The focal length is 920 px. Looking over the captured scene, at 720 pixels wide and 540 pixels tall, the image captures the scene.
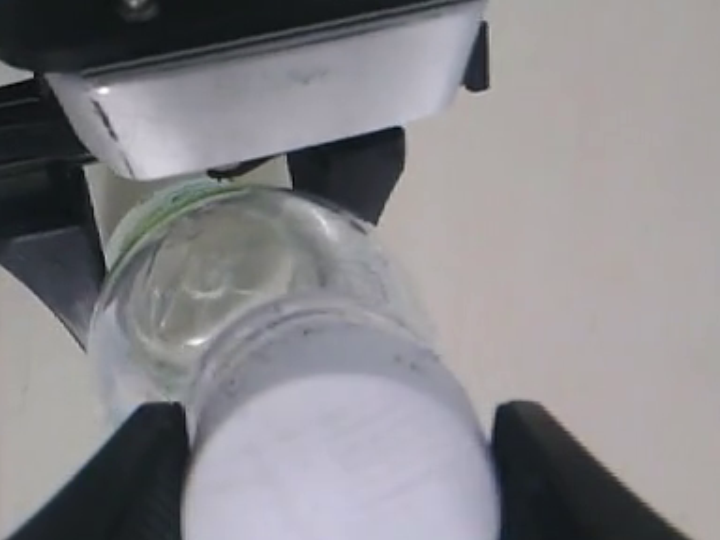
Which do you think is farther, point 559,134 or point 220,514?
point 559,134

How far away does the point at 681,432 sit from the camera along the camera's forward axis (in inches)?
16.43

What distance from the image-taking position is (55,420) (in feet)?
1.05

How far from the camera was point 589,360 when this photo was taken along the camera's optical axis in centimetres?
39.8

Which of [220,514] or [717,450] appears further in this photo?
[717,450]

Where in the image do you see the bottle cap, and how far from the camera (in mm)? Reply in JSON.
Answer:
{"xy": [338, 507], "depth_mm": 98}

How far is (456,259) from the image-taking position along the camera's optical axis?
1.217ft

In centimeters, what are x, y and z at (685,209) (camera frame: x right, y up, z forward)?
(14.2, 2.7, 40.8)

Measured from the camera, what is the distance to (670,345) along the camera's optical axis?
1.350 feet

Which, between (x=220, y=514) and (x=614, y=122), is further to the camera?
(x=614, y=122)

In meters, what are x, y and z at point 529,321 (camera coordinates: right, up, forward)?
(0.070, -0.021, 0.386)

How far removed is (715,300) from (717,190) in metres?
0.05

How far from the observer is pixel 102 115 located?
137mm

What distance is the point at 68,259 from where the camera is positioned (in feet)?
0.71

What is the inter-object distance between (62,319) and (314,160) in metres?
0.07

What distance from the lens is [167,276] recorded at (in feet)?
0.63

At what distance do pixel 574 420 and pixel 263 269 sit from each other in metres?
0.25

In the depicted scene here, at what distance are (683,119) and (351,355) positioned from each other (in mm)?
341
